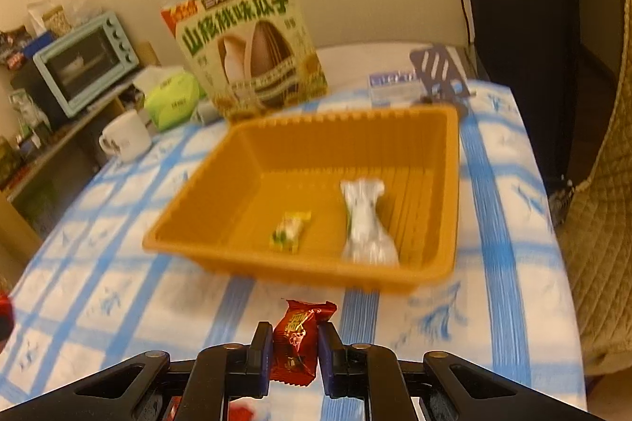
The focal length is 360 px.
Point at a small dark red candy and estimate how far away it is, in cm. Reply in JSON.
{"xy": [294, 338], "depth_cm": 13.2}
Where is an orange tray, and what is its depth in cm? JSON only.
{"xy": [273, 167], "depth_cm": 44.0}
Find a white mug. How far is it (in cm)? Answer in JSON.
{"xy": [126, 137], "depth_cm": 61.9}
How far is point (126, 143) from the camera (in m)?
0.624
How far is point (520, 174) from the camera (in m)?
0.314
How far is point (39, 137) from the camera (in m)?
0.955
